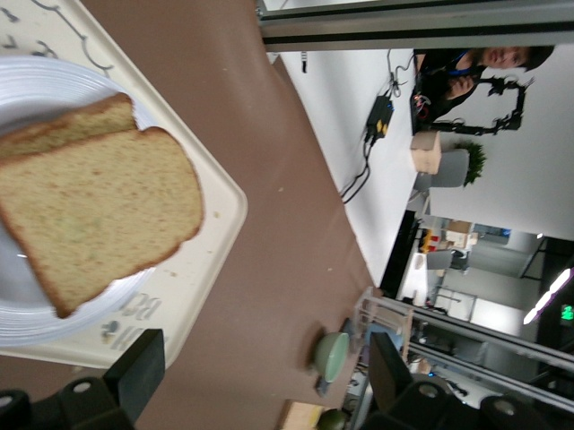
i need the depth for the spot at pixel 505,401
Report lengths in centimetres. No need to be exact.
10 cm
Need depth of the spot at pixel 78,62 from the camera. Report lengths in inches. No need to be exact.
11 in
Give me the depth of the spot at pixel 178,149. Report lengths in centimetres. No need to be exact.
30 cm
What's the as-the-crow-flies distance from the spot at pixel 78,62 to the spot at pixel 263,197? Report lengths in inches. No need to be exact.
13 in
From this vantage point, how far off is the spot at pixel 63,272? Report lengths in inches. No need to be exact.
10 in
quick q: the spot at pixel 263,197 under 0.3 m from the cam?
no
